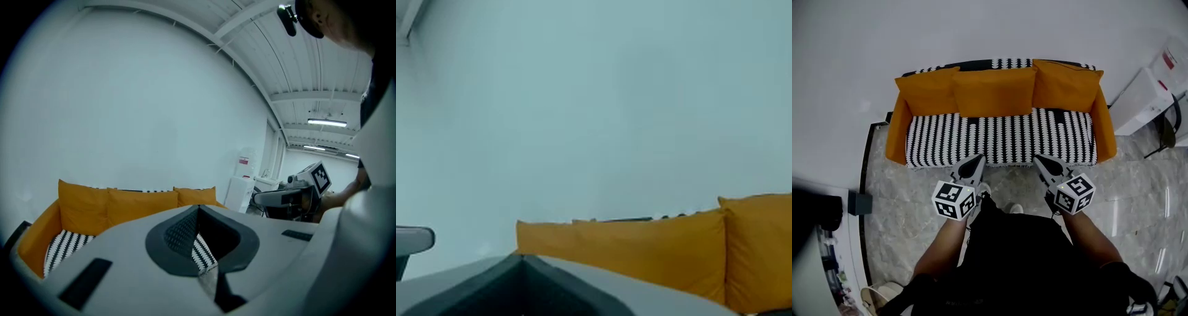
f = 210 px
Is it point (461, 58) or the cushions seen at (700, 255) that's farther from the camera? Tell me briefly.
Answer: I think point (461, 58).
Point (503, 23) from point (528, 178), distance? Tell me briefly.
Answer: Looks like 3.1 feet.
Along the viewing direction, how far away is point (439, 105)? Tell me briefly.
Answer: I'd estimate 4.9 feet.
